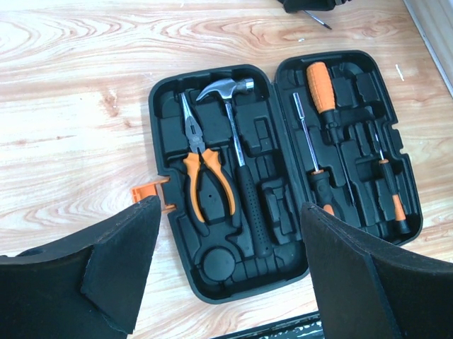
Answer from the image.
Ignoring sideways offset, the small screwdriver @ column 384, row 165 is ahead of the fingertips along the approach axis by 15 centimetres.
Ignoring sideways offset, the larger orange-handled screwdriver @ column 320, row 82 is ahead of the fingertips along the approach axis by 22 centimetres.
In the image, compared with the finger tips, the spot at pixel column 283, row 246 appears lower.
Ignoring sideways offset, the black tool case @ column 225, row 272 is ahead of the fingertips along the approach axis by 3 centimetres.
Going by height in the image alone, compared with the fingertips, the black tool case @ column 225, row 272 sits lower.
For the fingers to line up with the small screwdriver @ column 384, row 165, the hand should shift 19 centimetres to the right.
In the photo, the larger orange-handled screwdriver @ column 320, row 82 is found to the right of the gripper.
